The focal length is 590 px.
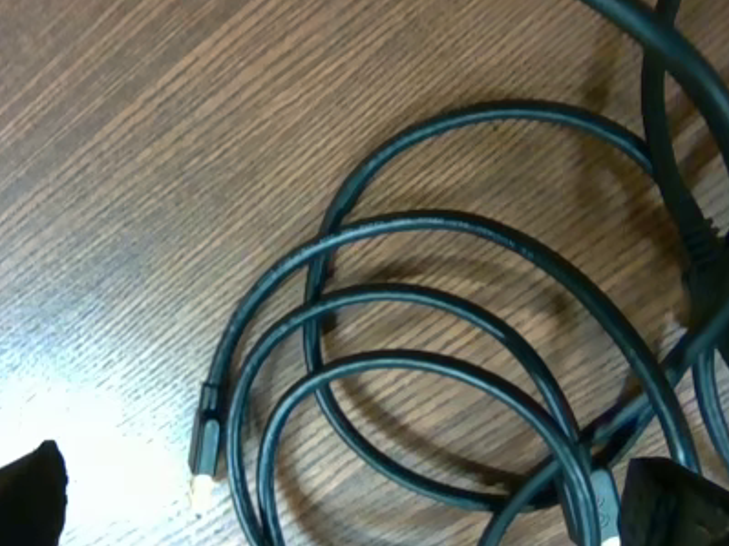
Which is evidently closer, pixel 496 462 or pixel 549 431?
pixel 549 431

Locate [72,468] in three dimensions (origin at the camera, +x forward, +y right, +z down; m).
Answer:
(0.209, -0.105, 0.070)

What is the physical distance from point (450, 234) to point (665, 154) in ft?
0.207

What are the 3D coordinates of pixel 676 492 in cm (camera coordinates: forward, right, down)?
(8.5, 4.4, 3.1)

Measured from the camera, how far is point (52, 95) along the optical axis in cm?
19.3

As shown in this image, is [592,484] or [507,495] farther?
[507,495]

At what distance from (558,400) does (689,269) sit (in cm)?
5.1

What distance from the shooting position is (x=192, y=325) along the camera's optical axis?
0.646ft

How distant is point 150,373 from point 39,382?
0.043 m

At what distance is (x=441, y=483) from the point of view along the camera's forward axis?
0.618 ft

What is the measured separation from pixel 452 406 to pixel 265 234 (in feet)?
0.265

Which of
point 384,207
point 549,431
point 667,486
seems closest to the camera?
point 667,486

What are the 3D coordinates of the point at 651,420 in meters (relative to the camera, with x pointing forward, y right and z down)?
(0.180, 0.086, 0.045)

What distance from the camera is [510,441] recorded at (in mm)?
189

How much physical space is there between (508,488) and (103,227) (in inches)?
6.23

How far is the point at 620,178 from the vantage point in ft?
0.577

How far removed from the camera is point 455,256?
0.185m

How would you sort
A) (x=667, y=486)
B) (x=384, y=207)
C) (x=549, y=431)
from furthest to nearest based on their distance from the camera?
(x=384, y=207), (x=549, y=431), (x=667, y=486)

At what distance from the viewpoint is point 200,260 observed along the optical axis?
0.194 metres

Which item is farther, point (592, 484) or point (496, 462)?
point (496, 462)

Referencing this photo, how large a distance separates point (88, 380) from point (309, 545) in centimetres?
9.5

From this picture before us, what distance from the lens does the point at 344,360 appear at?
177 mm

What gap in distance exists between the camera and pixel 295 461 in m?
0.198
